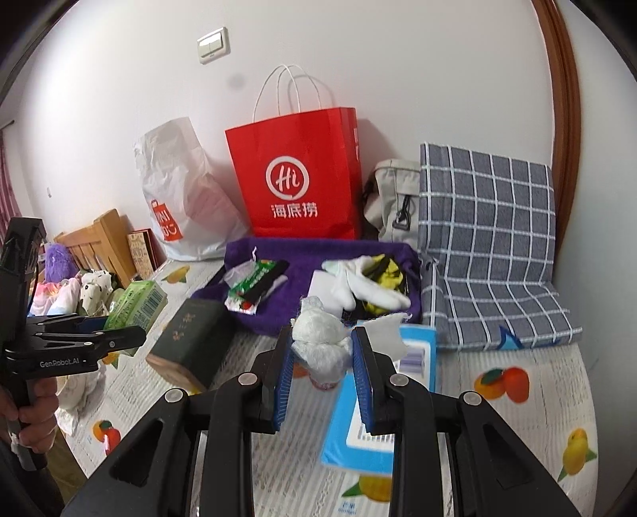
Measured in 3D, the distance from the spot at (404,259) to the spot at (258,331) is 24.9 cm.
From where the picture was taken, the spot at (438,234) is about 33.5 cm away.
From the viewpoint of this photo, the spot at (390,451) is 14.9 cm away.
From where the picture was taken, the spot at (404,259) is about 38.1 cm away.
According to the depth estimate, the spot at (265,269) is 44.6 cm from the camera.
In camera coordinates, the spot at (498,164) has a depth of 29.8 cm.
